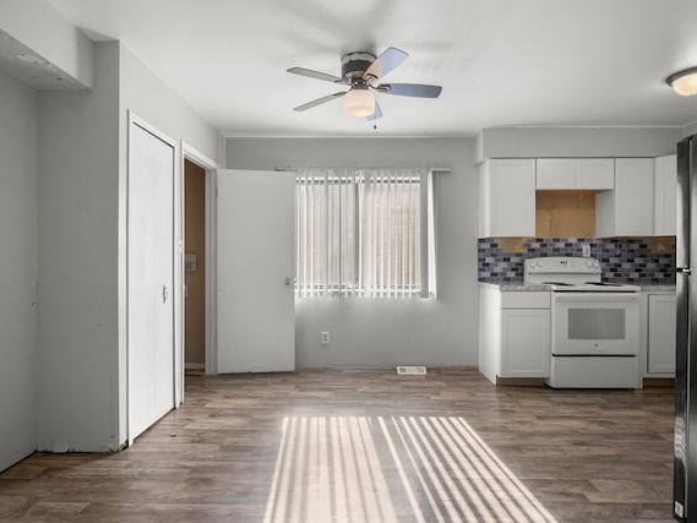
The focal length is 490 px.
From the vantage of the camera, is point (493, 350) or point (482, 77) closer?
point (482, 77)

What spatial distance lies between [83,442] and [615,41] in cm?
385

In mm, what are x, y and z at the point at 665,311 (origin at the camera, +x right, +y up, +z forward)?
(2878, -456, 4378)

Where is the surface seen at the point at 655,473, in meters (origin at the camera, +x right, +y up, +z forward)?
(1.65, -1.14, 2.60)

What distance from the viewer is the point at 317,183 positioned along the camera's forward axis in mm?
4997

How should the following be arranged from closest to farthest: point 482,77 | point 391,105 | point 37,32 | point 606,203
1. point 37,32
2. point 482,77
3. point 391,105
4. point 606,203

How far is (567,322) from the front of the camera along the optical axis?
14.0 ft

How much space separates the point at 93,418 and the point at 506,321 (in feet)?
10.8

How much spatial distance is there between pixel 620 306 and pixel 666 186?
1264 millimetres

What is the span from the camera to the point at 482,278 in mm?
5016

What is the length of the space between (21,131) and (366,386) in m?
3.15

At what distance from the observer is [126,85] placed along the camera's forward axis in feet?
9.60

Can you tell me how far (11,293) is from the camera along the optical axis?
2633 mm

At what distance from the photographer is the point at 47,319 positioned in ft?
9.29

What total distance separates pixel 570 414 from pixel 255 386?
259cm

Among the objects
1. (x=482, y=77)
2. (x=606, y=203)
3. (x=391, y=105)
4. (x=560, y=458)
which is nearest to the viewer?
(x=560, y=458)

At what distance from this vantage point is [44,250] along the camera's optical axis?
2836mm

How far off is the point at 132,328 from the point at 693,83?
3.97 metres

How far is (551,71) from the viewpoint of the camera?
3266 mm

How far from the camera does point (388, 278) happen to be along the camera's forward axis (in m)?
4.96

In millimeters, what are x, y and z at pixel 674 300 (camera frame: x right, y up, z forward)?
(2938, -353, 4349)

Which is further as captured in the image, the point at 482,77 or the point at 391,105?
the point at 391,105

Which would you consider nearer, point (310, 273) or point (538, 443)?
point (538, 443)
